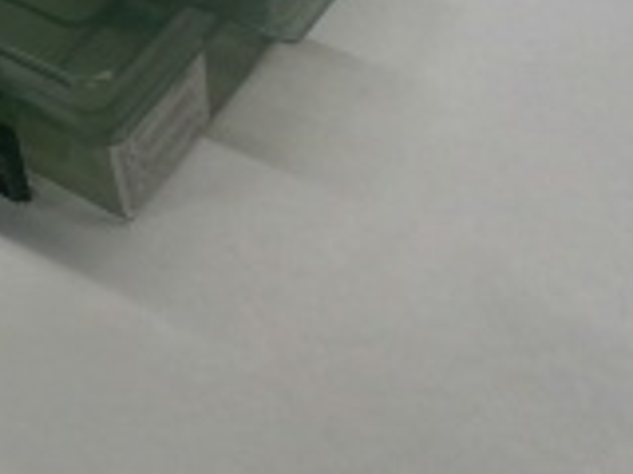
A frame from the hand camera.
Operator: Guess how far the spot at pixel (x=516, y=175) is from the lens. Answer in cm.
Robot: 22cm
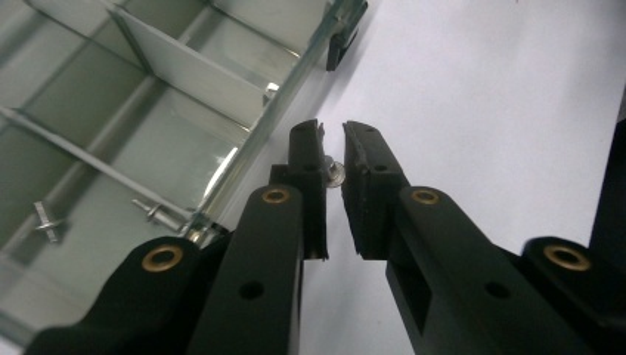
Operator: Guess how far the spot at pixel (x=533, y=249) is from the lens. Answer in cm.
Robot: 6cm
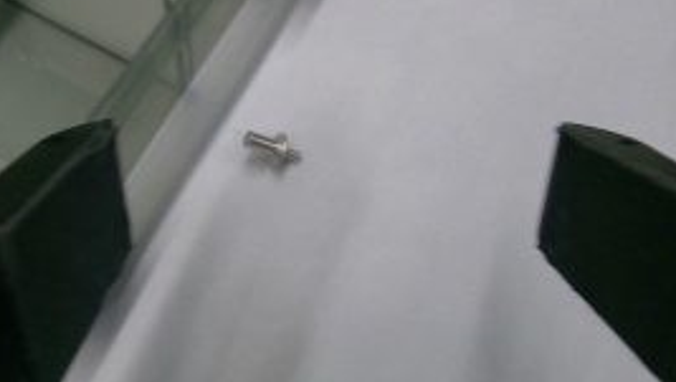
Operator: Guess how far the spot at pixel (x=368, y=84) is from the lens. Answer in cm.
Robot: 17cm
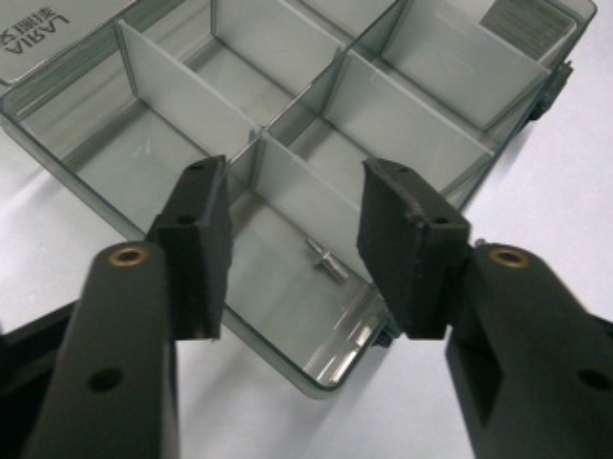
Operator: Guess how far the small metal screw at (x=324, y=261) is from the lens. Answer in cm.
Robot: 16cm
